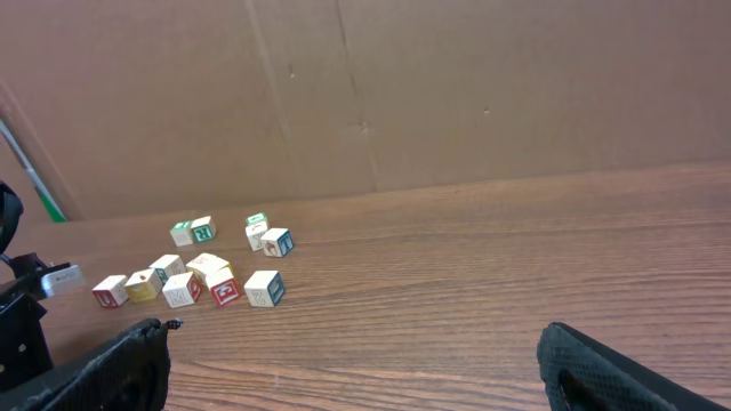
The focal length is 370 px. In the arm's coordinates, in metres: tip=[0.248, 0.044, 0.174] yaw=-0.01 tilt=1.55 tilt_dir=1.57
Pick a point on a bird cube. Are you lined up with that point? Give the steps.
Bird cube: at (265, 285)
Where the gripper would land, going straight down: below the picture
Error right in the picture ≈ -0.147 m
Error up in the picture ≈ 0.264 m
Picture right, in the arm's axes = (cos(yaw), sin(yaw)) = (cos(-0.01), sin(-0.01)) = (1.000, -0.010)
Picture up, in the arm's axes = (-sin(yaw), cos(yaw)) = (0.010, 1.000)
Move = error right × picture right + error up × picture up = -0.147 × (1.000, -0.010) + 0.264 × (0.010, 1.000) = (-0.144, 0.265) m
New position = tip + move = (0.248, 0.044) + (-0.144, 0.265) = (0.104, 0.309) m
Length of the move = √((-0.144)² + 0.265²) = 0.302 m
Lined up (within 0.02 m)? 0.302 ≥ 0.02, so no
